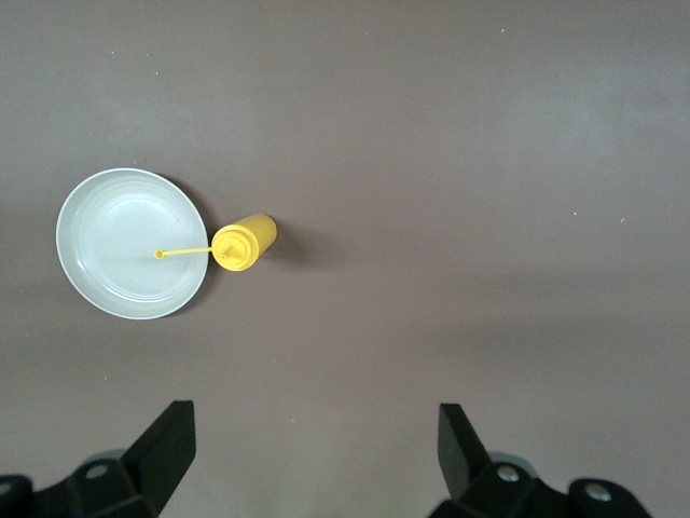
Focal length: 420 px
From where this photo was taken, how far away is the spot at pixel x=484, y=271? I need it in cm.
It's about 56.4 cm away.

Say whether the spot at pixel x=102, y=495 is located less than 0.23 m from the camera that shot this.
Yes.

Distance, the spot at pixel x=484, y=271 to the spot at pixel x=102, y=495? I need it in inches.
Roughly 20.8 in in a straight line.

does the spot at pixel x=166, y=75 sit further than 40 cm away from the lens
Yes.

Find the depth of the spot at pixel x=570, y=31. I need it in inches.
I'd say 19.9 in.

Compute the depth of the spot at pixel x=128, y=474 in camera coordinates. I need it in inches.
4.3 in from the camera.

